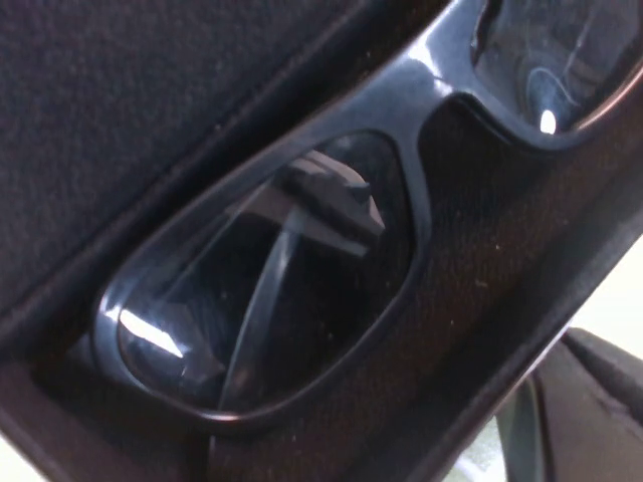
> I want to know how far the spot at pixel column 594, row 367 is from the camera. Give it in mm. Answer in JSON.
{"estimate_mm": 96}
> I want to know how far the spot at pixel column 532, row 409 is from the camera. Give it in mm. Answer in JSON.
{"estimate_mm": 87}
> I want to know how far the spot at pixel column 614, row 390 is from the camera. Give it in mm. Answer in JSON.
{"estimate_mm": 89}
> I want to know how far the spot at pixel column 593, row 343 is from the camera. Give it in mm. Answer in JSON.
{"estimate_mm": 105}
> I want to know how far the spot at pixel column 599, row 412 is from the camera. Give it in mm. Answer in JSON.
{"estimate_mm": 84}
